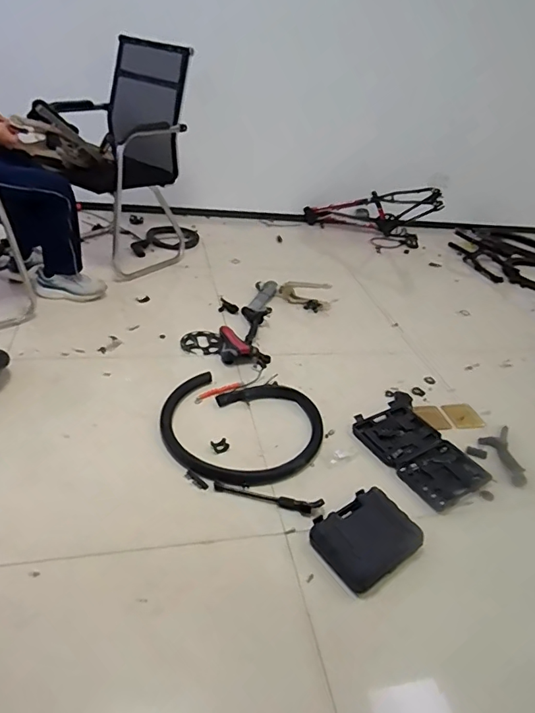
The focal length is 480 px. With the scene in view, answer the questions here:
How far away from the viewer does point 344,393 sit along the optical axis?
1.680m

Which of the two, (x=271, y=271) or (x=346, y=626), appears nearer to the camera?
(x=346, y=626)

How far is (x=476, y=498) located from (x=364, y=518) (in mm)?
405

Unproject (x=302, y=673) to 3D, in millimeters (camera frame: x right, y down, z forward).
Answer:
(75, 678, 1031)

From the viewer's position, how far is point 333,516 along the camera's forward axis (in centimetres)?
118.6

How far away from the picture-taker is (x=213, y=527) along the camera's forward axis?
3.958ft

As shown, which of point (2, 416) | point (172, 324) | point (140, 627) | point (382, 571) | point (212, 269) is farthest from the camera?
point (212, 269)

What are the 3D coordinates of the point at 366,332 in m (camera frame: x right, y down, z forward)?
(0.424, -0.103, 2.061)

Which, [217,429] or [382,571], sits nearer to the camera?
[382,571]

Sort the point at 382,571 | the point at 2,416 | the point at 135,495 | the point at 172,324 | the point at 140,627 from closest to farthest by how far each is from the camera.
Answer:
the point at 140,627 < the point at 382,571 < the point at 135,495 < the point at 2,416 < the point at 172,324

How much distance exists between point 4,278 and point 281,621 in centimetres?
178.2

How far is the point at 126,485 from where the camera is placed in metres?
1.281

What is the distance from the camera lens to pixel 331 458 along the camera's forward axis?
1430 mm

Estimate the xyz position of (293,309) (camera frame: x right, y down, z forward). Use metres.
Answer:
(0.116, -0.210, 2.145)

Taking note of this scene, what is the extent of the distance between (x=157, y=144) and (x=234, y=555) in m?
1.706

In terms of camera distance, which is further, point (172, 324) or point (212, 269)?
point (212, 269)

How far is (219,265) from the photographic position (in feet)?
8.215

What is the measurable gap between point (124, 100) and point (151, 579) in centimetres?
209.6

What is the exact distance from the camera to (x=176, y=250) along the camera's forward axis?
101.38 inches

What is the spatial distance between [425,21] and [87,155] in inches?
69.73

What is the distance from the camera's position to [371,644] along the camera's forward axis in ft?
3.316

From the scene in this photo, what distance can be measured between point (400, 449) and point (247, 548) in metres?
0.576

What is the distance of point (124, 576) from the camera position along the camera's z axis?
1067 mm
